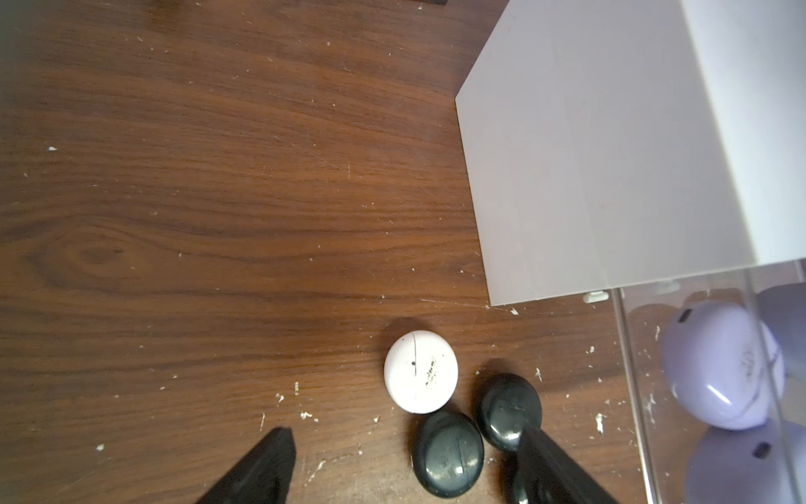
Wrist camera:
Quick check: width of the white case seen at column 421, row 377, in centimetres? Best guess: 4.9 centimetres.
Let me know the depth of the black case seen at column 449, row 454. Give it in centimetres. I'd say 17.4 centimetres.
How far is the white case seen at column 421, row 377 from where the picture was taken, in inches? Maybe 7.0 inches.
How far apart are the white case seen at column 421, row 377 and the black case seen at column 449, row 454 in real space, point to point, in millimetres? 46 millimetres or so.
